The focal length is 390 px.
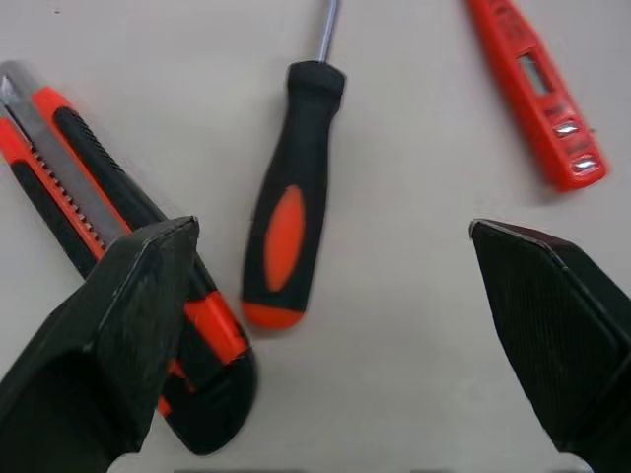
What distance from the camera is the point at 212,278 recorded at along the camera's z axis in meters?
0.160

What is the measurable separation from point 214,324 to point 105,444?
0.254ft

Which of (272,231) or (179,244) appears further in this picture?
(272,231)

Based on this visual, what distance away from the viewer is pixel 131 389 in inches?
2.51

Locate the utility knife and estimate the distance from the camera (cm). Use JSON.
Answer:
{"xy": [89, 208], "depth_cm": 14.7}

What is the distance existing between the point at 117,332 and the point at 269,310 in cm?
8.5

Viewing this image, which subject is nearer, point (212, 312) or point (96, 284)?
point (96, 284)

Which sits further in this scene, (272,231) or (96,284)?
(272,231)

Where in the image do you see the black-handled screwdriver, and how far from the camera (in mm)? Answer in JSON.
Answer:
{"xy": [291, 187], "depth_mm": 144}

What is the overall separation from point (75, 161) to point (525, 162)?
184 millimetres

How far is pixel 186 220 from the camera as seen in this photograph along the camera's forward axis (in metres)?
0.095

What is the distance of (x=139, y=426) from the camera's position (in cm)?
6.7

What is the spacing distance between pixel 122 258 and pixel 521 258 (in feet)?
0.245

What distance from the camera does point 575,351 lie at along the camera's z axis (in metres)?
0.063

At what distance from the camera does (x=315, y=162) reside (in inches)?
5.79

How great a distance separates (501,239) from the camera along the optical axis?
8.5cm

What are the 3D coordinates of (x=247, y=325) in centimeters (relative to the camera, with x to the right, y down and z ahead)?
(-2.8, 3.6, 15.7)

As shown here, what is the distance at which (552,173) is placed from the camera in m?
0.159

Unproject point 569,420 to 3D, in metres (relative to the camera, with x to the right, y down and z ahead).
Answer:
(0.043, 0.031, 0.065)
